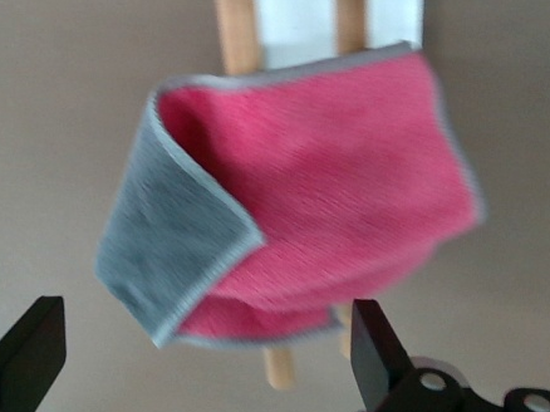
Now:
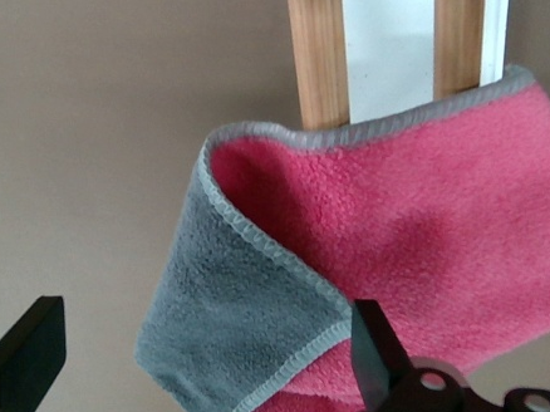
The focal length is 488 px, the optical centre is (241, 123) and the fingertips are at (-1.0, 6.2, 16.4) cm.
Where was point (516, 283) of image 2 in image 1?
[392, 206]
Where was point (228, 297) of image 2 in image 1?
[166, 212]
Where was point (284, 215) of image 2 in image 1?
[210, 146]
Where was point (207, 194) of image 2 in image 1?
[153, 126]
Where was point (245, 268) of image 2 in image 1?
[177, 187]
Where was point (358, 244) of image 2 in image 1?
[266, 167]
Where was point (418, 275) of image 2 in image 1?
[313, 194]
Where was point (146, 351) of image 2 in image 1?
[103, 263]
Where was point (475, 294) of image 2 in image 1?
[358, 213]
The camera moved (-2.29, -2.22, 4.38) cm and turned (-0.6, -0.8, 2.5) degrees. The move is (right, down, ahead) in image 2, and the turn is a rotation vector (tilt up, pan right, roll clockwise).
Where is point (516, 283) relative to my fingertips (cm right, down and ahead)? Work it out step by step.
In image 1: (392, 206)
Lens distortion: small
Corrected for the turn = (392, 206) rotated by (0.6, 0.8, -2.5) degrees = (403, 194)
Disparity in x = 403 - 516 = -113 px
Pixels from centre = 403 - 241 = 162 px
Depth = (focal length × move right - pixels from centre × move ahead) / disparity = (488 × (-2.29) - 162 × 4.38) / (-113) = (-1117.52 - 709.56) / (-113) = -1827.08 / (-113) = 16.2 cm
Right of the camera = (x - centre x) × depth / focal length = (516 - 241) × 16.2 / 488 = 9.1 cm
Down from the camera = (y - centre y) × depth / focal length = (283 - 123) × 16.2 / 488 = 5.3 cm
Offset = (right, down, depth) - fingertips = (9.1, 5.3, 16.2) - (-1.0, 6.2, 16.4) = (10.1, -0.9, -0.2) cm
Would closing now pinch that exact spot? no
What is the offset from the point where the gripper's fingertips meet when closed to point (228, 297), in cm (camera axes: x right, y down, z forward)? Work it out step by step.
In image 1: (166, 212)
Lens distortion: small
Corrected for the turn = (166, 212) rotated by (0.6, 0.8, -2.5) degrees = (177, 210)
Disparity in y = 210 - 297 = -87 px
Pixels from centre = 210 - 123 = 87 px
Depth = (focal length × move down - pixels from centre × move ahead) / disparity = (488 × (-2.22) - 87 × 4.38) / (-87) = (-1083.36 - 381.06) / (-87) = -1464.42 / (-87) = 16.8 cm
Right of the camera = (x - centre x) × depth / focal length = (228 - 241) × 16.8 / 488 = -0.4 cm
Down from the camera = (y - centre y) × depth / focal length = (297 - 123) × 16.8 / 488 = 6.0 cm
Offset = (right, down, depth) - fingertips = (-0.4, 6.0, 16.8) - (-1.0, 6.2, 16.4) = (0.6, -0.2, 0.4) cm
Would closing now pinch that exact spot? yes
